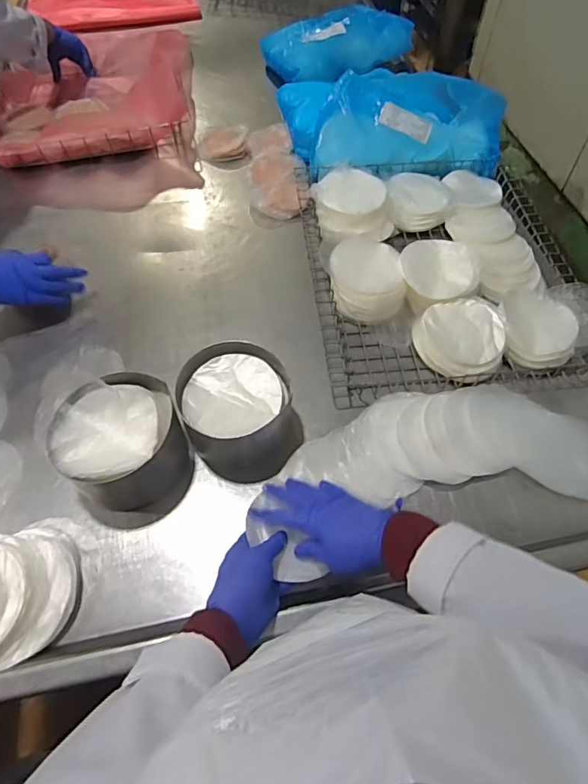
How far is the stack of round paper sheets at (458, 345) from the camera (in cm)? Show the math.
Edges: (411, 340), (505, 340)
Actual size ≈ 14.8 cm
Size in the image = 505 − 411 = 94 px
Focal length ≈ 500 px
Distance = focal length × actual size ÷ size in the image = 500 × 14.8 ÷ 94 = 78.7 cm
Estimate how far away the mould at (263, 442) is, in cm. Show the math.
Edges: (241, 341), (241, 484)
Actual size ≈ 19.3 cm
Size in the image = 484 − 341 = 143 px
Distance = focal length × actual size ÷ size in the image = 500 × 19.3 ÷ 143 = 67.5 cm
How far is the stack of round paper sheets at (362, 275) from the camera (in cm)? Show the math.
Edges: (366, 237), (366, 325)
Actual size ≈ 14.8 cm
Size in the image = 325 − 237 = 88 px
Distance = focal length × actual size ÷ size in the image = 500 × 14.8 ÷ 88 = 84.1 cm
